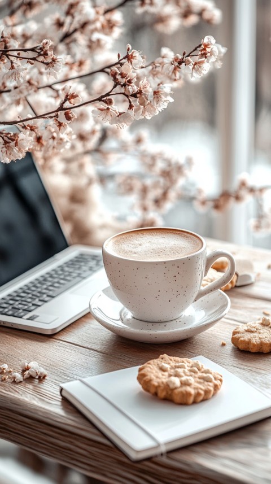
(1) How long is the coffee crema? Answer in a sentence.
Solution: Physically, the coffee crema is about 4.0 inches in length.
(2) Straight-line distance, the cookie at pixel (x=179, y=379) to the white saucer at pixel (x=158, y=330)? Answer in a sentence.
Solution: A straight line from the cookie at pixel (x=179, y=379) to the white saucer at pixel (x=158, y=330) would be 4.4 inches long.
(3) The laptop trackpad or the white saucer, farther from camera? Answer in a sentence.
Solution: Of the two, the laptop trackpad and the white saucer, the farther is the laptop trackpad.
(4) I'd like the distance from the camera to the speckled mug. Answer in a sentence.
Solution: In camera coordinates, the speckled mug has a depth of 31.5 inches.
